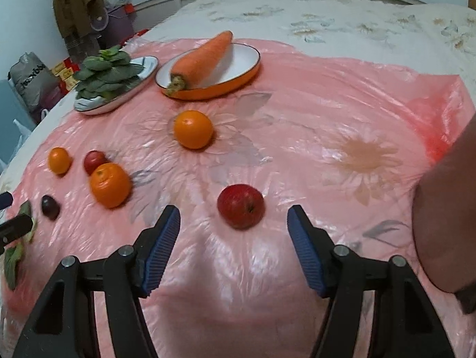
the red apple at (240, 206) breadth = 1.4 inches.
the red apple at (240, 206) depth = 5.6 inches.
